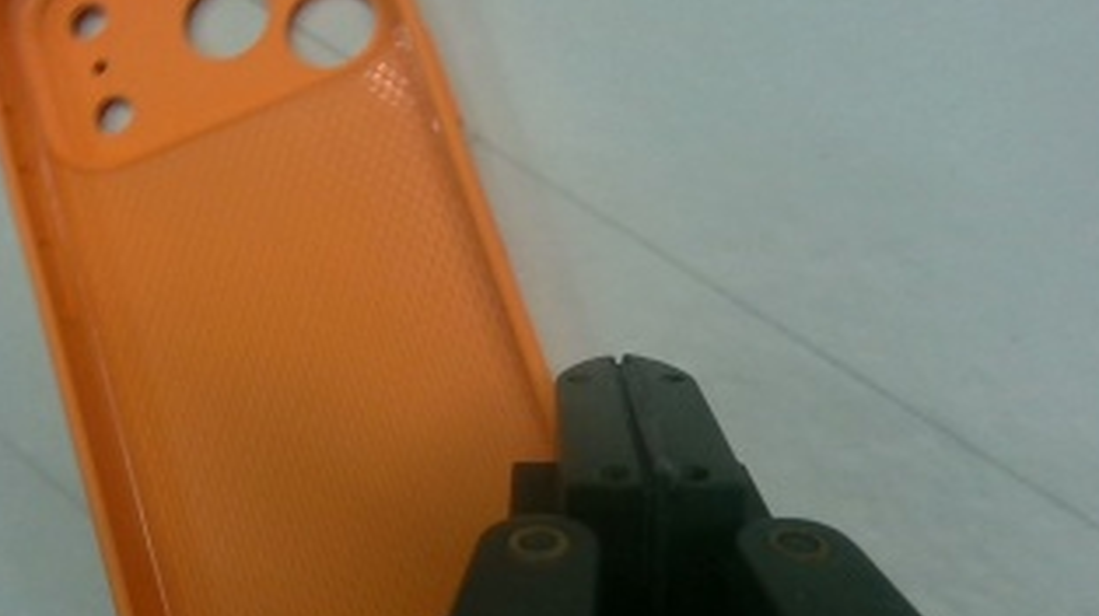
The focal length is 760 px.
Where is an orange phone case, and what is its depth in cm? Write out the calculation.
Pixel: (299, 365)
Opposite edges: (56, 360), (497, 246)
Apparent size = √((497 − 56)² + (360 − 246)²) = 455 px
Real size ≈ 7.8 cm
Depth = focal length × real size / apparent size = 760 × 7.8 / 455 = 13.0 cm
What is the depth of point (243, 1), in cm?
14.4
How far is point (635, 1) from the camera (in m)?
0.14
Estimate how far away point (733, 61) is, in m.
0.13
